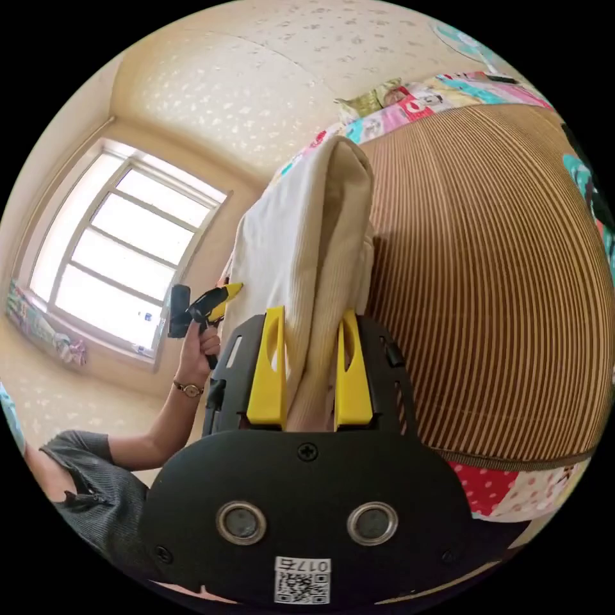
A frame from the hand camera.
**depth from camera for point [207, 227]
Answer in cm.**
164.2 cm

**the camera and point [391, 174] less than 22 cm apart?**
no

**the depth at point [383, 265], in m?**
0.283 m

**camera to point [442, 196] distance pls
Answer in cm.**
22.6 cm

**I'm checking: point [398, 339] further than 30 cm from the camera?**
no

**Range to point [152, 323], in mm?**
1388 mm

